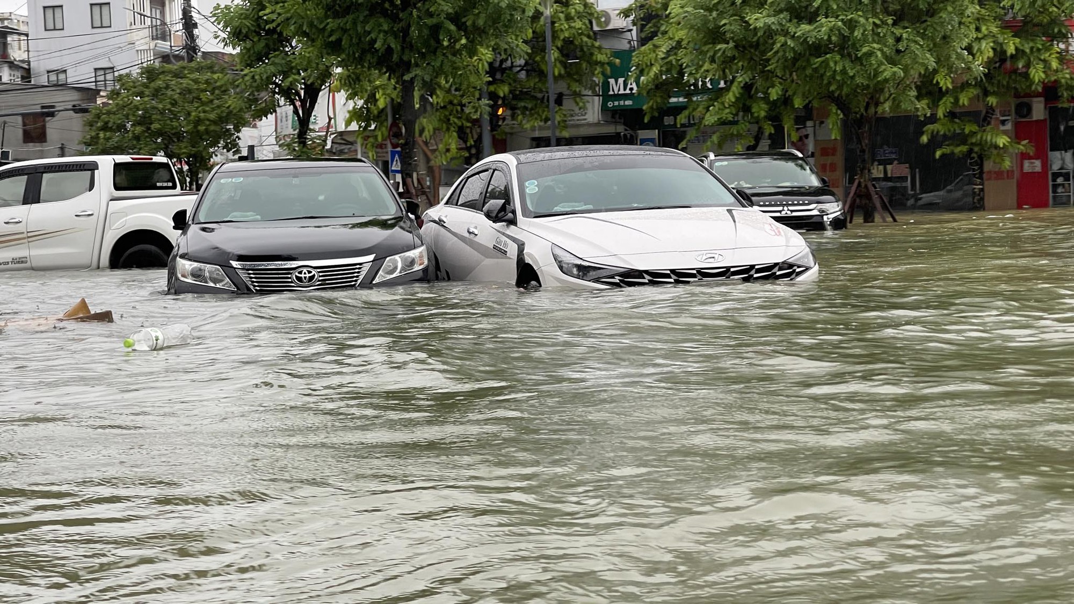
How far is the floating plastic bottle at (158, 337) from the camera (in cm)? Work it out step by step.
Endpoints: (123, 343), (192, 334)
Real size ~ 36.3 cm
Apparent size = sqrt((192 - 123)**2 + (343 - 334)**2) = 70 px
Focal length ~ 1450 px
Depth = focal length * real size / apparent size = 1450 * 36.3 / 70 = 751.9 cm
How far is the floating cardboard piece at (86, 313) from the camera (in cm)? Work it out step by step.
Endpoints: (56, 319), (113, 321)
Real size ~ 37.3 cm
Apparent size = sqrt((113 - 56)**2 + (321 - 319)**2) = 57 px
Depth = focal length * real size / apparent size = 1450 * 37.3 / 57 = 948.9 cm
